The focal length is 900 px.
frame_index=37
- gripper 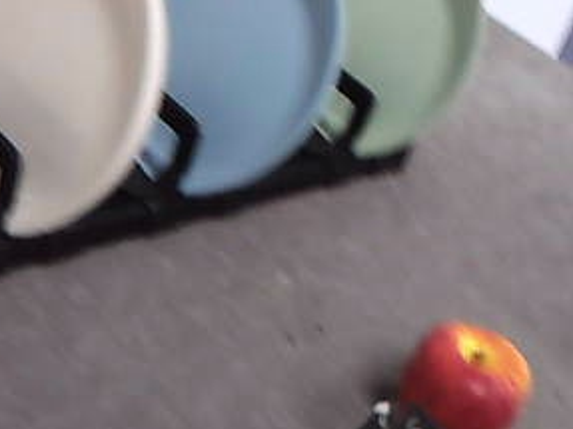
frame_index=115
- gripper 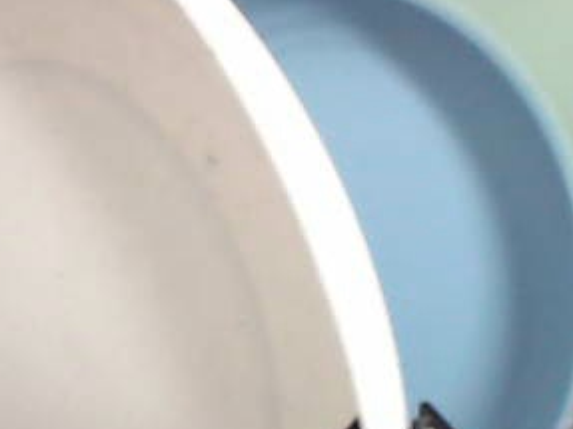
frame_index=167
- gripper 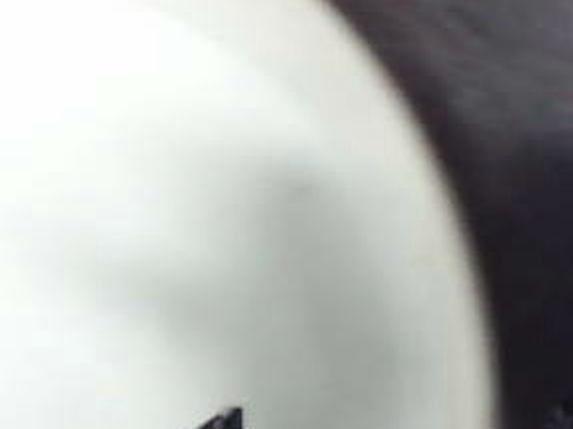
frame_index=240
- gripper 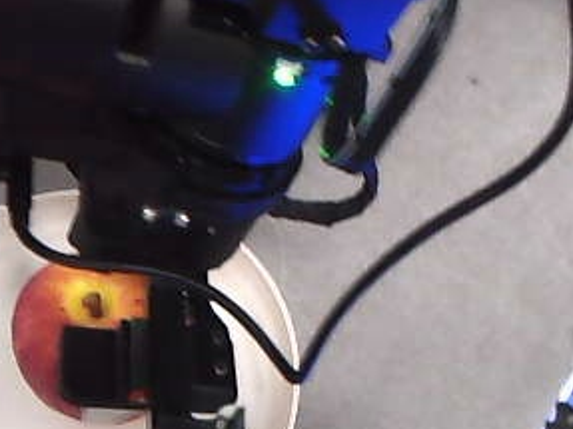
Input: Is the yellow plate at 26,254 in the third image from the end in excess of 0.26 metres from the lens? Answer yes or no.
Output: no
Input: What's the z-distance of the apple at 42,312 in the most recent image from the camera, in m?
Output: The camera sees the apple at 42,312 in the most recent image at a depth of 0.351 metres.
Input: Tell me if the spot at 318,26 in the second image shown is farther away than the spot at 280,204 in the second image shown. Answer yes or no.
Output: yes
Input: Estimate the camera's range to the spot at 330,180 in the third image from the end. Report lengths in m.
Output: The distance from the camera to the spot at 330,180 in the third image from the end is 0.104 metres.
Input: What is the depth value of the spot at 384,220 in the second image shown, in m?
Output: The distance from the camera to the spot at 384,220 in the second image shown is 0.311 metres.
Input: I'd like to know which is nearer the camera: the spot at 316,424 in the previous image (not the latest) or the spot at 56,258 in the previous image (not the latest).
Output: Between the spot at 56,258 in the previous image (not the latest) and the spot at 316,424 in the previous image (not the latest), the nearer to the camera turns out to be the spot at 316,424 in the previous image (not the latest).
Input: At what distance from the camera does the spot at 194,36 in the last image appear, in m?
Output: The picture puts the spot at 194,36 in the last image at a depth of 0.240 metres.
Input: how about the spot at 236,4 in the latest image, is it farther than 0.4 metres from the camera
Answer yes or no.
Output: no
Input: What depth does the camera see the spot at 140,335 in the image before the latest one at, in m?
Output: The spot at 140,335 in the image before the latest one has a depth from the camera of 0.199 metres.
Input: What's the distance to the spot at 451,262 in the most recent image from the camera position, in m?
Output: Measured from the camera, the spot at 451,262 in the most recent image is 0.452 metres away.
